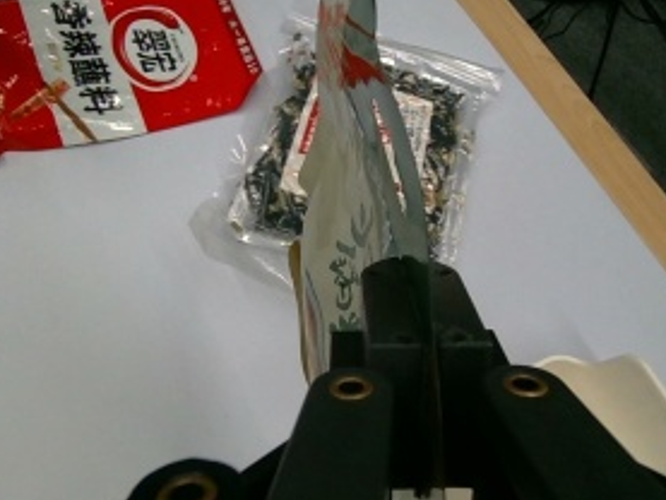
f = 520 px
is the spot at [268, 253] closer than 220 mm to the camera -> no
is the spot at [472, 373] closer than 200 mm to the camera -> yes
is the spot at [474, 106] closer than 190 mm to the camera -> no
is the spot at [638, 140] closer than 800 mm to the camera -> no
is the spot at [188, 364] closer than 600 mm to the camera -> yes
